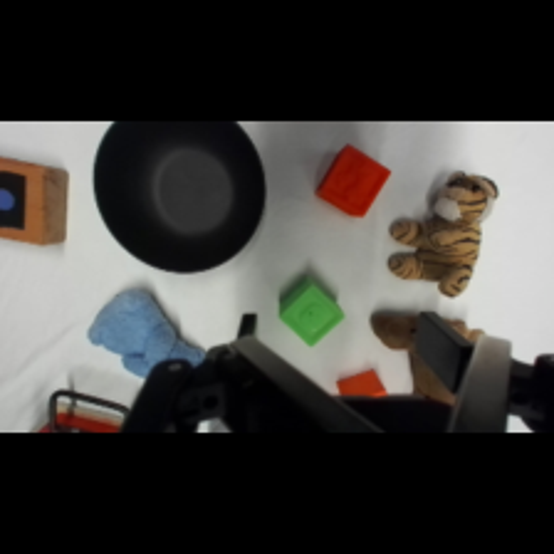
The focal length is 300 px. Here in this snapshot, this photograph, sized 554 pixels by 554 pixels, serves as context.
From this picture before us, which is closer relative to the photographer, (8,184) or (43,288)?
(8,184)

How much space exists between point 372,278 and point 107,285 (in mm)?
343

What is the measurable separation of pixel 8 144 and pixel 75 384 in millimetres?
312

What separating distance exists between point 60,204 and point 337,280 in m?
0.348

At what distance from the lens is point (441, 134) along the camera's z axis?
354 millimetres

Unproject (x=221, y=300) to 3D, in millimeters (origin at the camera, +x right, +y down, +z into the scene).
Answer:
(-74, 26, 392)

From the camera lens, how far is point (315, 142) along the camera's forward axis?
35.3cm

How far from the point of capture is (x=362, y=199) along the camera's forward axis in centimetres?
32.1

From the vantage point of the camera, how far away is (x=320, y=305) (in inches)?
13.65

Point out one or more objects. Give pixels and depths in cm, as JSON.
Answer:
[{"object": "small bright red cube", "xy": [352, 181], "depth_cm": 31.7}, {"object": "small glossy black bowl", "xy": [181, 194], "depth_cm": 36.1}, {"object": "striped tiger plush", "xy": [438, 238], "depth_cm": 32.0}, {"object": "green cube", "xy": [310, 310], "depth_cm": 34.9}]

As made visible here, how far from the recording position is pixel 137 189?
1.125ft

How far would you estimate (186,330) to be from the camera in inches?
15.78

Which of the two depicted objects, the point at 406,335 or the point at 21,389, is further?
the point at 21,389

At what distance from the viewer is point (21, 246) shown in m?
0.373

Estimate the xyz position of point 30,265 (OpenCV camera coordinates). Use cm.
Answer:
(-31.3, -1.9, 37.8)

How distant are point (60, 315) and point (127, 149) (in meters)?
0.237

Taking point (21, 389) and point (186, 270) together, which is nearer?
point (186, 270)

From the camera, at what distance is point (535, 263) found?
391mm
